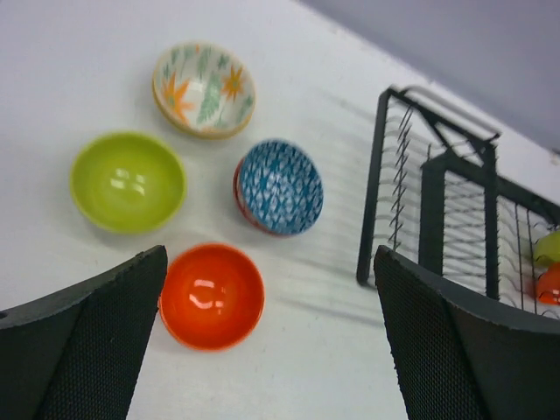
Which is more close to camera, pixel <403, 114> or pixel <268, 318>? Answer: pixel <268, 318>
I want to know how far pixel <263, 371> is from the floral bowl @ <204, 89>. I need it in centimeters. Just the number. Answer: 36.5
Is pixel <477, 100> nearer the camera than pixel <301, 342>, or is it the reverse? Answer: pixel <301, 342>
Looking at this photo, what's the depth of pixel <263, 371> (centimeters)? Just the number. Answer: 41.1
